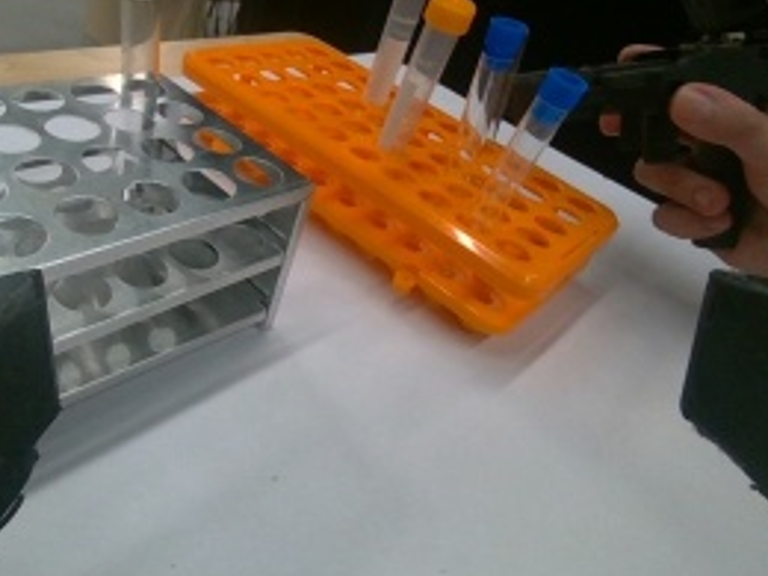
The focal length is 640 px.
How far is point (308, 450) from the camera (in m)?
0.24
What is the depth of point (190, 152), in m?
0.23
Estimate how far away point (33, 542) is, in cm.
18.6
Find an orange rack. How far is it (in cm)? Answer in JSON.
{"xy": [394, 199], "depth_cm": 30.6}
